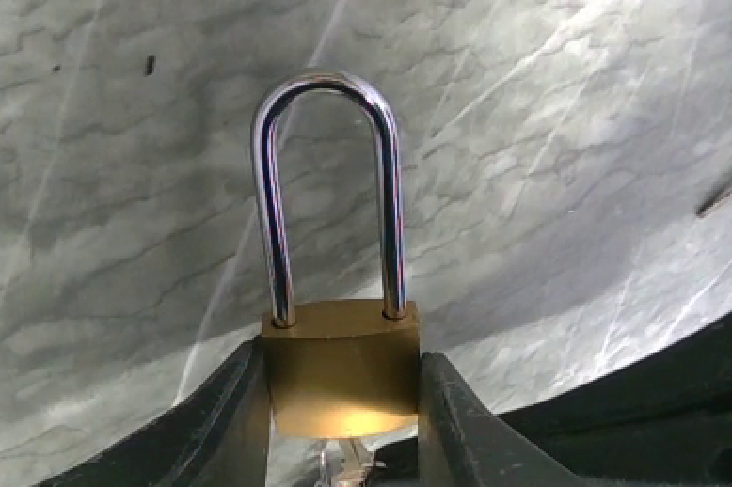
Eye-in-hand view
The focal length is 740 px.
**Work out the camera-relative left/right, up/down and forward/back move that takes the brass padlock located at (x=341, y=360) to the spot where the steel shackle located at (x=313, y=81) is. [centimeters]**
Left 0cm, up 5cm, back 2cm.

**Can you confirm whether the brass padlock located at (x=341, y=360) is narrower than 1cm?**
No.

